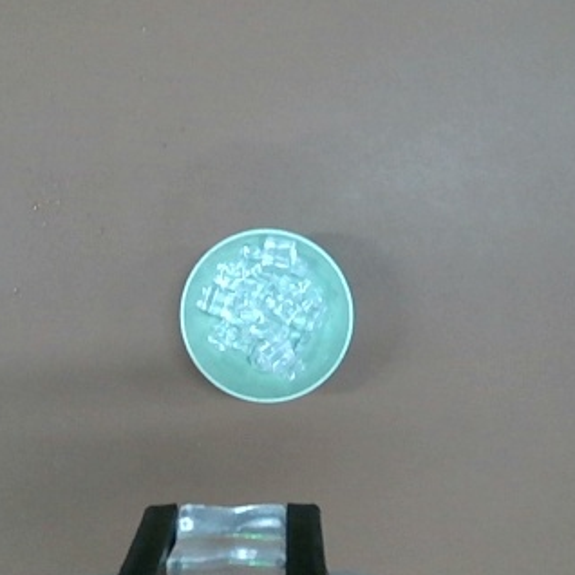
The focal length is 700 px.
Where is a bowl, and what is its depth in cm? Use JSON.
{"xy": [268, 315], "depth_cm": 56.7}
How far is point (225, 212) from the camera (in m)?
0.591
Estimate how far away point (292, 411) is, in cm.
59.7
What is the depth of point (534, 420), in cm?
58.1
